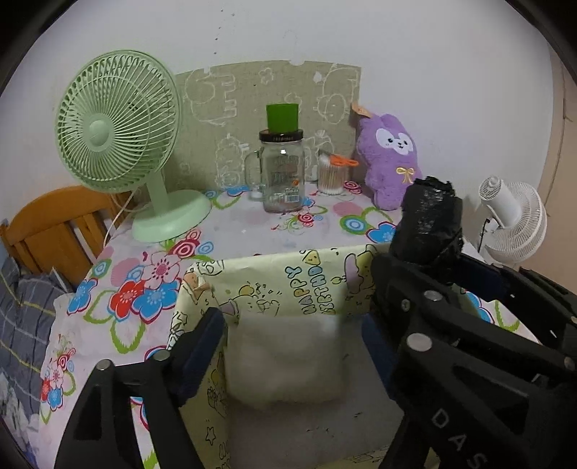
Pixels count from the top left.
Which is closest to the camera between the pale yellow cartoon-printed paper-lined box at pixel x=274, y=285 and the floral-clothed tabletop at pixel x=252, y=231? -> The pale yellow cartoon-printed paper-lined box.
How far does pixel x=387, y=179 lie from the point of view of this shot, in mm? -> 375 millimetres.
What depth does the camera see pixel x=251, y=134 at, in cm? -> 42.0 centimetres.
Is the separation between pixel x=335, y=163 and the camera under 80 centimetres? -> Yes.
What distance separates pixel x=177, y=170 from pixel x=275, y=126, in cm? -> 27.5 centimetres.
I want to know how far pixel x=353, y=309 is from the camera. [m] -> 0.192 metres.
